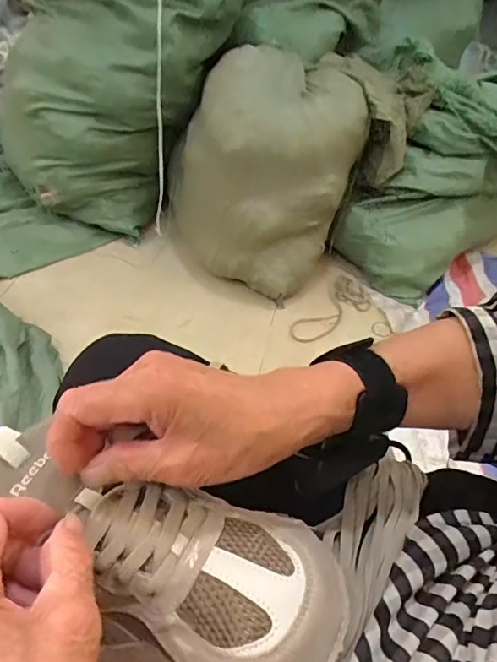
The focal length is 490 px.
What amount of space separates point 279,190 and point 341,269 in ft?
0.988

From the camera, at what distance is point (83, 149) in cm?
124.4

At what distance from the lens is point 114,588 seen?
0.795 feet

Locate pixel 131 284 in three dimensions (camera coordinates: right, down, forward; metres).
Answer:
(-0.291, -0.115, 1.225)

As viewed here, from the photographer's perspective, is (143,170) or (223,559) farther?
(143,170)

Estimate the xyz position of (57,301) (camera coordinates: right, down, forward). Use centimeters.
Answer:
(-45.9, -7.2, 118.6)

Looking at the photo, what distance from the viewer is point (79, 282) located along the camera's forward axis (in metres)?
1.236

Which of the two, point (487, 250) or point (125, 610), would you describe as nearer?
point (125, 610)

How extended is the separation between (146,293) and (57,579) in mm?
1024

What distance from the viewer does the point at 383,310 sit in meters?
1.173

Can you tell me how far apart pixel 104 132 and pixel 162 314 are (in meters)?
0.490

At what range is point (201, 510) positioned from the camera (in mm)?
269

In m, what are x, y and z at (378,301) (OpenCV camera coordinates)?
(0.315, -0.071, 1.195)

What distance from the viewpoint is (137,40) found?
120.6cm

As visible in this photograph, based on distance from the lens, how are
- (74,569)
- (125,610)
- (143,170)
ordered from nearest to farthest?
(74,569) → (125,610) → (143,170)

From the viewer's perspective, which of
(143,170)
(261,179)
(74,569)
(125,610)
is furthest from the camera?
(143,170)

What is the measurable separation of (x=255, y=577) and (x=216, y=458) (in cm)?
6.0

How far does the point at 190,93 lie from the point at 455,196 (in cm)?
70.2

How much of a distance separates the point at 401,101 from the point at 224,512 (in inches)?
46.35

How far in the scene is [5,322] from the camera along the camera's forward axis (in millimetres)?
901

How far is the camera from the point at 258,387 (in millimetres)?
262

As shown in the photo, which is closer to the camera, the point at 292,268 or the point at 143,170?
the point at 292,268

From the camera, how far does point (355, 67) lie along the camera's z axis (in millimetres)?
1227
